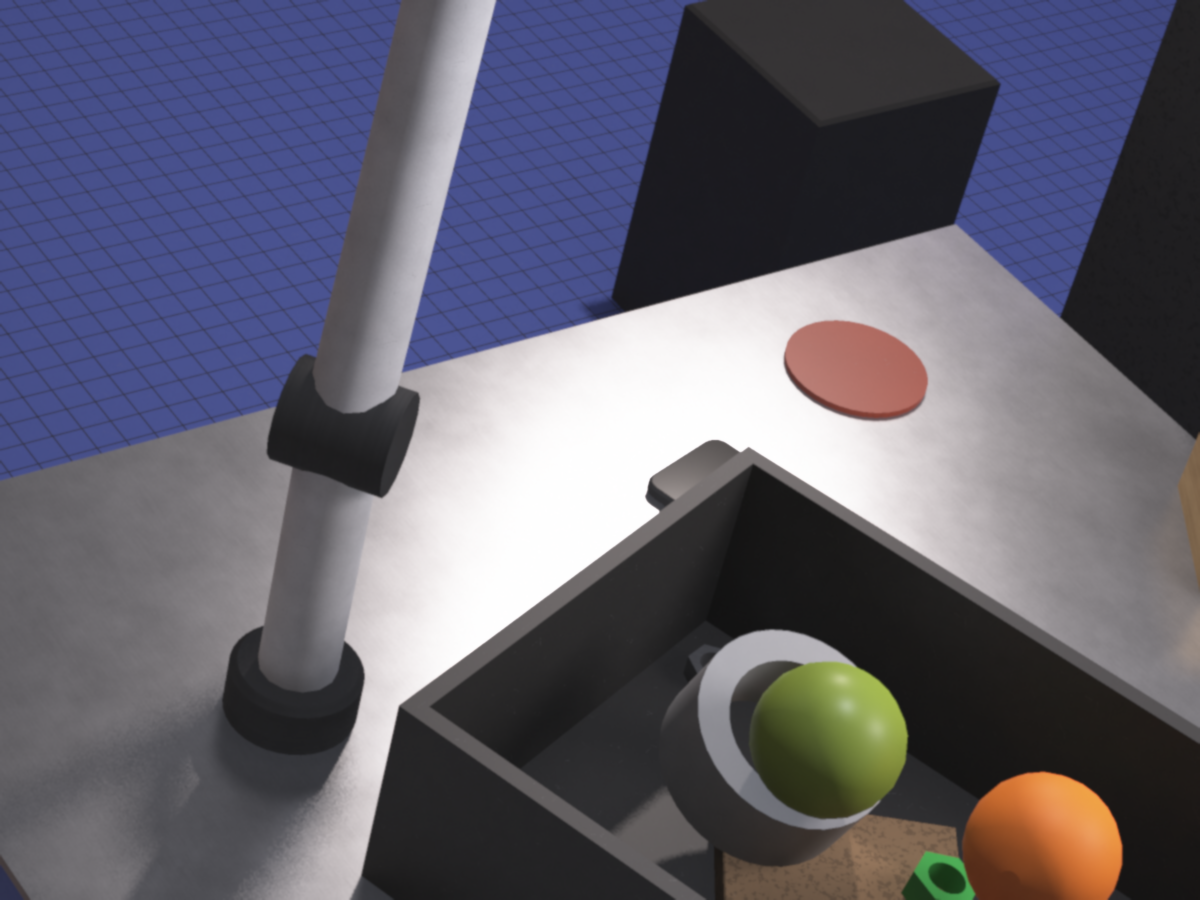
Q: What's the z-distance of the nut @ (x=939, y=877) from the camera? Tell me briefly.
A: About 1.60 m.
Q: Which sits further from the lens, pixel (x=725, y=836) or the coaster @ (x=855, y=369)? Tell me briefly.
A: The farther one is the coaster @ (x=855, y=369).
Q: Looking at this photo, is pixel (x=374, y=341) or pixel (x=1181, y=627) farther from where the picture was taken? Tell me briefly.
A: That would be pixel (x=1181, y=627).
Q: i need the depth for pixel (x=848, y=699)
Tell me briefly.
A: Maybe 1.50 m.
Q: In terms of depth, which comes first from the camera: pixel (x=61, y=557) or pixel (x=637, y=218)? Tell me briefly.
A: pixel (x=61, y=557)
Q: Pixel (x=118, y=218) — depth? Tell me briefly.
A: Roughly 3.30 m.
